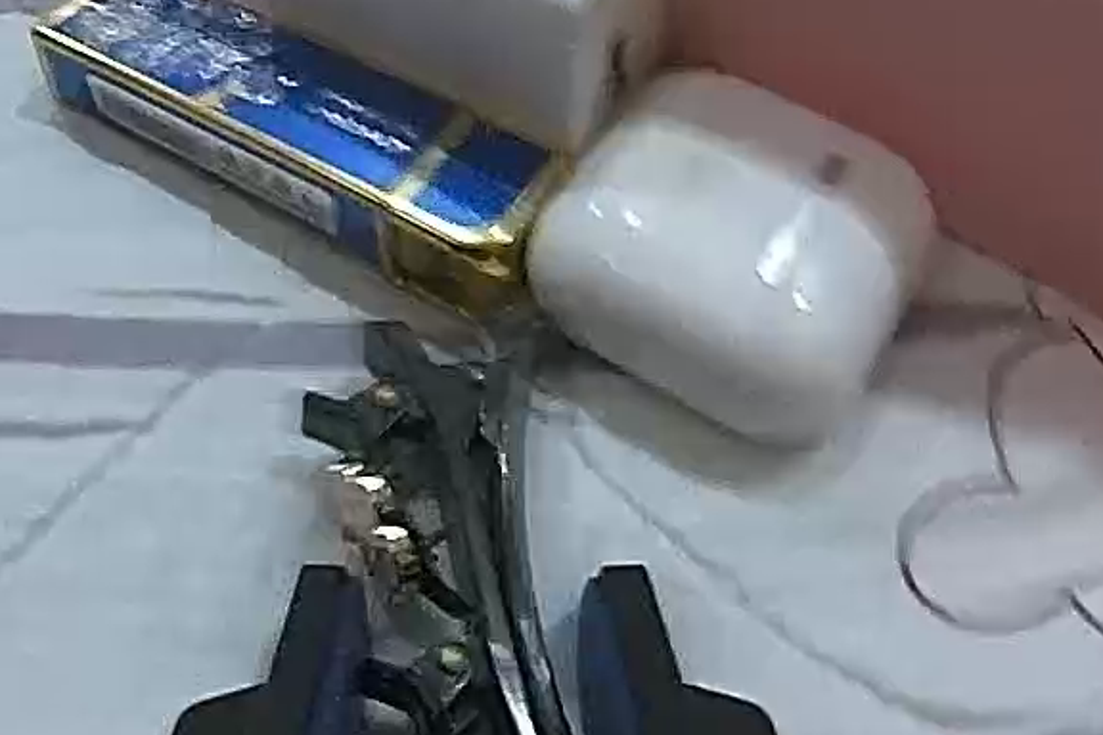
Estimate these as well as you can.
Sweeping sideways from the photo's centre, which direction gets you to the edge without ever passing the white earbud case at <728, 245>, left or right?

Left.

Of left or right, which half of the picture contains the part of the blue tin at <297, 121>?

Left.

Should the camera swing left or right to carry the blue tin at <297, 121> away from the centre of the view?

Right.

